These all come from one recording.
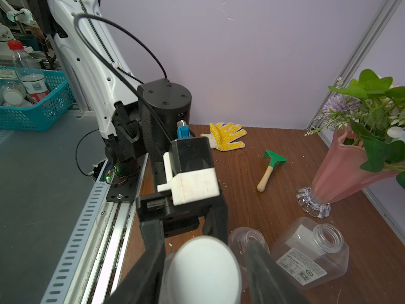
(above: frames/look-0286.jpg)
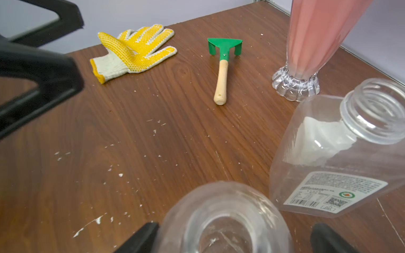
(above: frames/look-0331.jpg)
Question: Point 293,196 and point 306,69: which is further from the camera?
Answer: Point 306,69 is more distant.

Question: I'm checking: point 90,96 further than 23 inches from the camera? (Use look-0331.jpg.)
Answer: no

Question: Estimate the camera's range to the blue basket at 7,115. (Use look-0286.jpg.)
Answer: That's 21.9 inches.

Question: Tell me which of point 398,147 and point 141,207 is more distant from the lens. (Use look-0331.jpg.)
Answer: That's point 141,207.

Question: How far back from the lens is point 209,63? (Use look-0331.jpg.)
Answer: 16.0 inches.

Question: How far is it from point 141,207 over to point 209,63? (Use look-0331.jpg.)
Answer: Estimated: 11.8 inches.

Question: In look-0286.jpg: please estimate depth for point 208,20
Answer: I'd say 21.0 inches.

